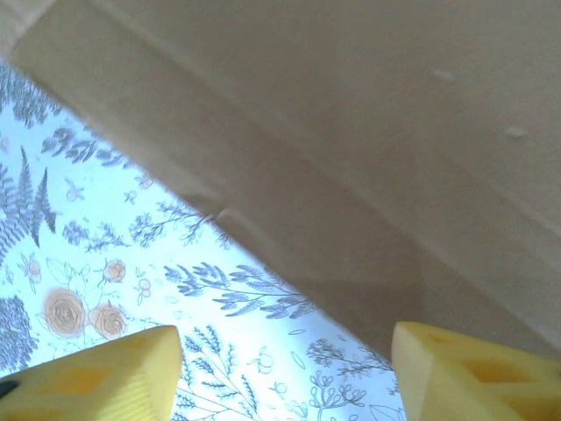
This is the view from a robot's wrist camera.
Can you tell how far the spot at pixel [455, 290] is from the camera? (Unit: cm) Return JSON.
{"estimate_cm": 19.8}
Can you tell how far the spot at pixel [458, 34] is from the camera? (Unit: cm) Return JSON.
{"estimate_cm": 19.1}
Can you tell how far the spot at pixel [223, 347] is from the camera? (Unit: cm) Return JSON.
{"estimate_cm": 23.2}
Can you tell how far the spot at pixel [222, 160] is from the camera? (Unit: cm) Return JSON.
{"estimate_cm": 22.6}
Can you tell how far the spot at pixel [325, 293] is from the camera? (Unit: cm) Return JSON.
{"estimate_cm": 21.4}
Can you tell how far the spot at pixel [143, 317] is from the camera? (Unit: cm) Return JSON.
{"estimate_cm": 24.4}
